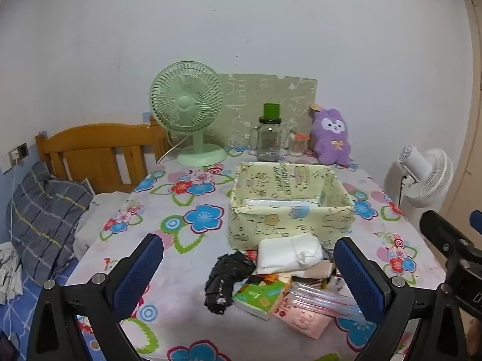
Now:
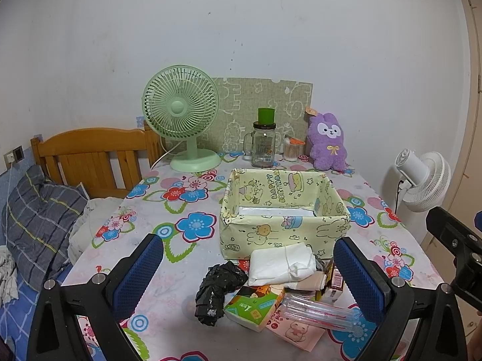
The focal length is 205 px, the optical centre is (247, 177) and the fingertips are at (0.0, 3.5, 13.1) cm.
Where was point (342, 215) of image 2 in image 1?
[347, 205]
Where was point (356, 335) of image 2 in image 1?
[361, 323]
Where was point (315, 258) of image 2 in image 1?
[321, 247]
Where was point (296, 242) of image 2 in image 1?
[302, 232]
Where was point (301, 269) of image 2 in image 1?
[308, 256]
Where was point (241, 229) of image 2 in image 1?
[250, 218]
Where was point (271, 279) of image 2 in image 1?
[279, 267]
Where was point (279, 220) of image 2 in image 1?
[287, 210]
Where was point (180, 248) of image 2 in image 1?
[188, 240]
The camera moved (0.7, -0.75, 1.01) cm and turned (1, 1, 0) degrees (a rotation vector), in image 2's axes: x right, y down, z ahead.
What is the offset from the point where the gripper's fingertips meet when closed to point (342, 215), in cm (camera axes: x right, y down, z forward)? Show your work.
Match in image 1: (347, 205)
Lens distortion: too large to triangulate
Depth: about 28.0 cm
Right of the camera: about 14.1 cm
Down from the camera: about 5.7 cm
Offset = (right, down, depth) - fingertips = (14.1, 5.7, 28.0) - (0.0, 3.5, 13.1) = (14.1, 2.2, 14.9) cm
Between the fingers? no
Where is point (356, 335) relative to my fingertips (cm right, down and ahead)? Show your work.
Match in image 1: (361, 323)
Lens distortion: too large to triangulate
Depth: about 18.2 cm
Right of the camera: about 14.5 cm
Down from the camera: about 21.2 cm
Offset = (right, down, depth) - fingertips = (14.5, 21.2, 18.2) - (0.0, 3.5, 13.1) = (14.5, 17.7, 5.1) cm
Between the fingers? no
